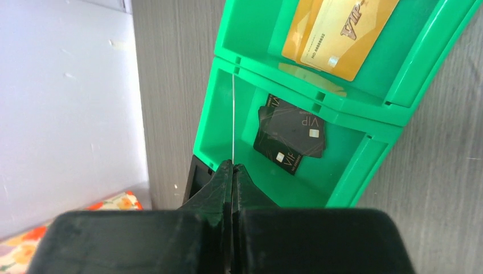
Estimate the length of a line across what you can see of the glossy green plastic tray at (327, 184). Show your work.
True size ≈ 17.8 cm
Edges: (202, 114), (371, 177)
Size in pixels = sqrt((371 - 202)^2 + (177 - 114)^2) = 180 px
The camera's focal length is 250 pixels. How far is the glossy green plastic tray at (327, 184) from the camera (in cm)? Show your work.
Depth = focal length * true size / size in pixels = 250 * 17.8 / 180 = 24.7 cm
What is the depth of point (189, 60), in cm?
39.5
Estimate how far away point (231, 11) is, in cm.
22.5
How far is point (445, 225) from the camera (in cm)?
21.2
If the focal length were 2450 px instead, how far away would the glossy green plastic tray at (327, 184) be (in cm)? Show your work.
Depth = focal length * true size / size in pixels = 2450 * 17.8 / 180 = 242.3 cm
